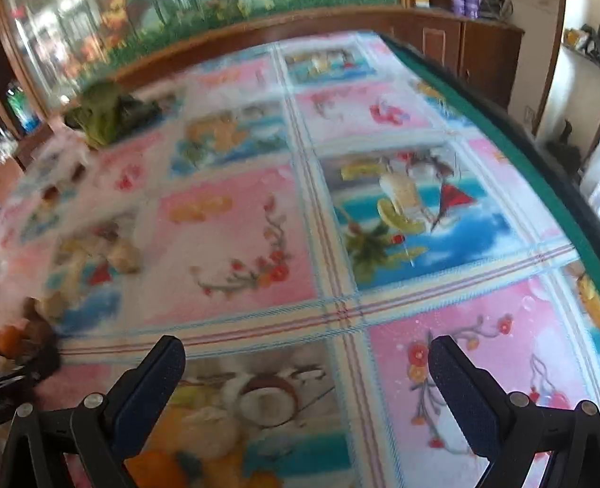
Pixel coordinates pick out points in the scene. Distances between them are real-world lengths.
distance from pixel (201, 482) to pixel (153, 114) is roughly 0.46 meters
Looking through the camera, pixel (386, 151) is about 0.23 meters away.
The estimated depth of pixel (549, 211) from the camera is 0.17 meters.
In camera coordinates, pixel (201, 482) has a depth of 0.10 meters.
